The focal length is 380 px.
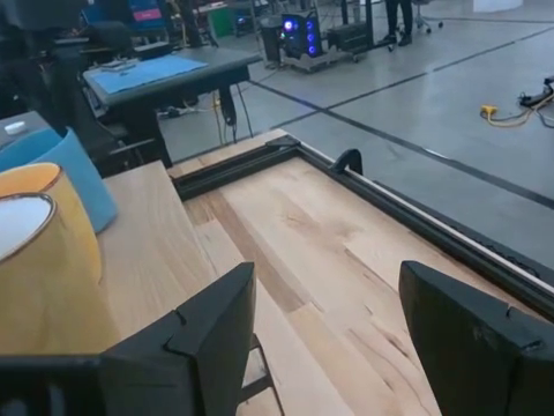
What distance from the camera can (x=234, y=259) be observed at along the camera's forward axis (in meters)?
0.56

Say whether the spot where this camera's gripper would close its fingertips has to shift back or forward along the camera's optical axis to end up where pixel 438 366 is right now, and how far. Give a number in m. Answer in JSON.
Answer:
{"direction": "back", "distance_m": 0.026}

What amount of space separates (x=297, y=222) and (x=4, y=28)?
430mm

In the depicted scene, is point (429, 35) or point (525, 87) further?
point (429, 35)

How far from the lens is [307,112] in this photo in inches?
137.48

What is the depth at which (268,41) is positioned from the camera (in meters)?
5.01

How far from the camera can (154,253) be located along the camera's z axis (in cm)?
36.4

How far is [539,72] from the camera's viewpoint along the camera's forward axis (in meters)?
3.26

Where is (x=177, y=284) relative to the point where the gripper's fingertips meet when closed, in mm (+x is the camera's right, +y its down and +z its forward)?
(-99, 46, 210)

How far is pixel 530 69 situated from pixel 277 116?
2.37m

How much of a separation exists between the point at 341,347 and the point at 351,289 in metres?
0.09

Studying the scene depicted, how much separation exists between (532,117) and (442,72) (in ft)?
4.40

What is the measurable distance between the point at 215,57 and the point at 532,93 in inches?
114.61

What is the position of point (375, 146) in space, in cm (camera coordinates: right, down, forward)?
(71.8, -44.7, 269.4)

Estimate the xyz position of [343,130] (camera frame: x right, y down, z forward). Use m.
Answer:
(0.541, -0.631, 3.026)

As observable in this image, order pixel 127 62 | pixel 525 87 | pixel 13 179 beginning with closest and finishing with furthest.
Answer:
pixel 13 179
pixel 127 62
pixel 525 87

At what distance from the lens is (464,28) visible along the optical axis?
16.268 feet

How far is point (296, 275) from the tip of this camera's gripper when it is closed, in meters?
0.41

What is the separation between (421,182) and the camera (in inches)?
86.72

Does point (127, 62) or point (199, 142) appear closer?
point (127, 62)

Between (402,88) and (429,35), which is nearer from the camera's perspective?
(402,88)

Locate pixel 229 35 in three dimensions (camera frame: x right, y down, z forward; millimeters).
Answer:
(-687, -2491, 5433)

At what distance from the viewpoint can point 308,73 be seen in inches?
179.72

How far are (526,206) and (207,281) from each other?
2.04m

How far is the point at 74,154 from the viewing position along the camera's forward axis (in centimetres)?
37.5

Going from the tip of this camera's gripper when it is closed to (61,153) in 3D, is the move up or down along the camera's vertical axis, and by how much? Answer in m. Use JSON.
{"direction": "up", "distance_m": 0.071}

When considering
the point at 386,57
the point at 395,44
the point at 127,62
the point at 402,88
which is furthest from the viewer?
the point at 395,44
